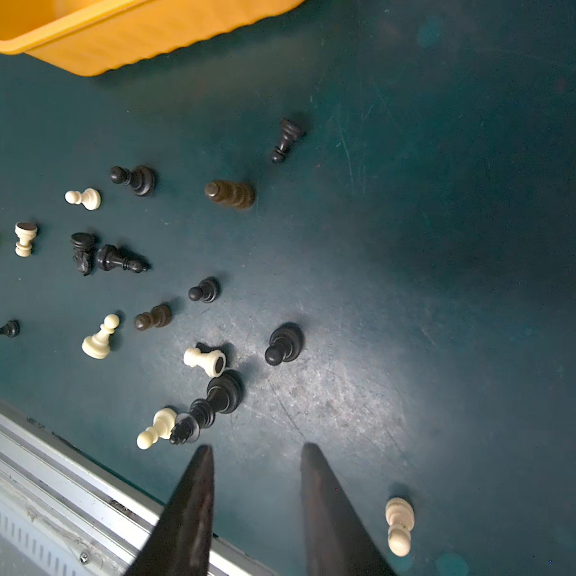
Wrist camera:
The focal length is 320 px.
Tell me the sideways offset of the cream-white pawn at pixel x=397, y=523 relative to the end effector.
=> 8.5 centimetres right.
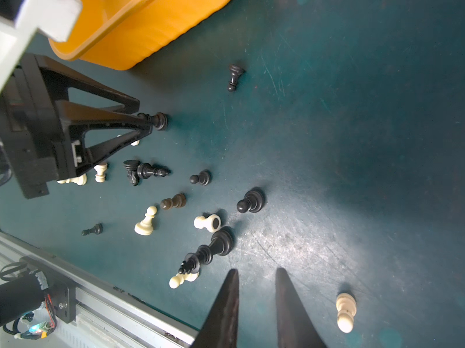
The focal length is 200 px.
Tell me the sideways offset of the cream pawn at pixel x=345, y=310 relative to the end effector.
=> 7.4 centimetres right.
